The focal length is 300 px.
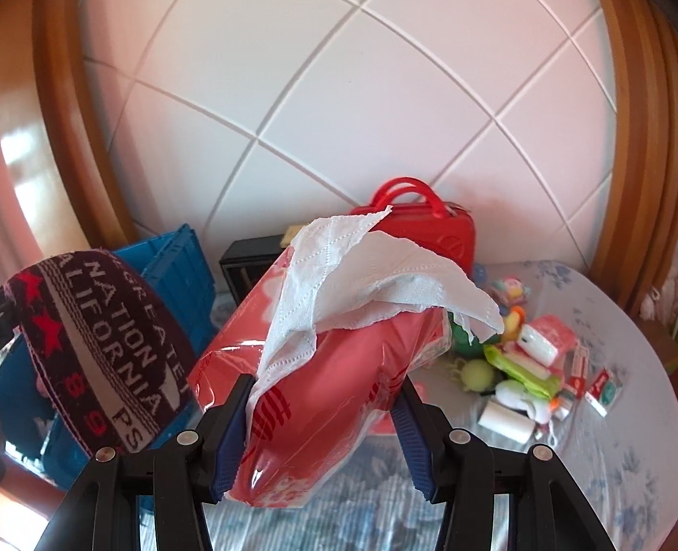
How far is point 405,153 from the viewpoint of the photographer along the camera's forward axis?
2.217ft

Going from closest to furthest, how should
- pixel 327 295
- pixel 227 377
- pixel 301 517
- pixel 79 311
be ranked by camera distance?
pixel 327 295, pixel 227 377, pixel 79 311, pixel 301 517

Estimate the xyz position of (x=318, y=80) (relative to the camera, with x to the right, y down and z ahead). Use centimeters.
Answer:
(-4.0, -45.7, 57.8)

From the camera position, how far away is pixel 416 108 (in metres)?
0.609

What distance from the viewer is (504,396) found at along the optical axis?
0.424m

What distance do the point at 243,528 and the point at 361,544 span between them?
193 mm

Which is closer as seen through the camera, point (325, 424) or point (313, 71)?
point (325, 424)

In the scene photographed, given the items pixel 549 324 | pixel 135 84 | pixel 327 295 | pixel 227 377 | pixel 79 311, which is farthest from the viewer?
pixel 135 84

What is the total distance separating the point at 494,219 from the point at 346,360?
819mm

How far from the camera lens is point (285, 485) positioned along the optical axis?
94 mm

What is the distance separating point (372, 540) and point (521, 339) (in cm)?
44.3

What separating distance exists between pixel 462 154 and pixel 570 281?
51.0 cm

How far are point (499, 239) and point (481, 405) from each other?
52.4 cm

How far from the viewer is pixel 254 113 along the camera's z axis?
24.40 inches

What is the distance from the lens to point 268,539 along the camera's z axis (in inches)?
12.28

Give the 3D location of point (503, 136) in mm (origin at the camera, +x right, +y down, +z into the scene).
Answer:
(431, -372, 624)

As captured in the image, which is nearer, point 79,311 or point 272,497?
point 272,497

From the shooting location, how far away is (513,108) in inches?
22.64

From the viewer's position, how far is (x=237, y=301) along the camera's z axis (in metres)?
0.756

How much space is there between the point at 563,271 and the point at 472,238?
0.465 m

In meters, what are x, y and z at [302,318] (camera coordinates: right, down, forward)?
(-0.011, 0.013, 0.090)

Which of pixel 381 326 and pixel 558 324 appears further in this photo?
pixel 558 324

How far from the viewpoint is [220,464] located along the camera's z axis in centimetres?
6.2
